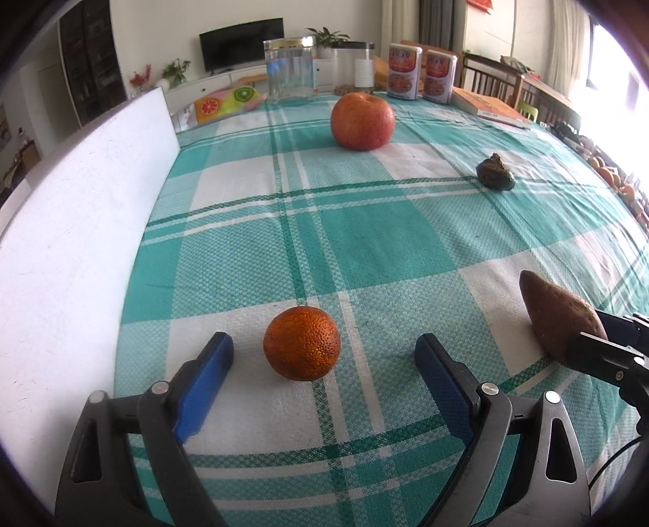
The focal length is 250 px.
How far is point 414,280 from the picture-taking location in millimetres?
138

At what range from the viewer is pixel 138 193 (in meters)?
0.167

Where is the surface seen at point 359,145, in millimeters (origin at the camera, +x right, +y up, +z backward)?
(38, 123, -228)

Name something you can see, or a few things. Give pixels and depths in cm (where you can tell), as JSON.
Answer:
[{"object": "fruit-print cushion", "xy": [227, 101], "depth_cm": 32.4}, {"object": "book", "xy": [491, 108], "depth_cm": 36.9}, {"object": "white board", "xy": [77, 227]}, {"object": "small orange", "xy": [301, 343], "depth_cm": 9.1}, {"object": "red apple", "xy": [362, 121], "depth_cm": 20.7}, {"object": "sweet potato", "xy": [558, 316]}]

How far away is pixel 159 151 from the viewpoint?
21.0 centimetres

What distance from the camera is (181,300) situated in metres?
0.133

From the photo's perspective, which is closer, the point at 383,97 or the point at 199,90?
the point at 383,97

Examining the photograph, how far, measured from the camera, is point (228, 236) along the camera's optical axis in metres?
0.165

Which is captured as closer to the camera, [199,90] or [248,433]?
[248,433]

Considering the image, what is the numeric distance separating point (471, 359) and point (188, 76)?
9.998ft

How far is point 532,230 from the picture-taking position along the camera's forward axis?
0.165 m

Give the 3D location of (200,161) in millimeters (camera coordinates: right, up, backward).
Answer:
(-139, 122, -244)

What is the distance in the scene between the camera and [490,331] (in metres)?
0.114

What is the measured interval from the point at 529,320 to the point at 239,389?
0.172 meters

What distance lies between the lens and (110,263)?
0.122 metres

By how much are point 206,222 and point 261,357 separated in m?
0.116

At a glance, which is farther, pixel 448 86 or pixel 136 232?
pixel 448 86

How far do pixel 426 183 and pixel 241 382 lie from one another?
0.207 m
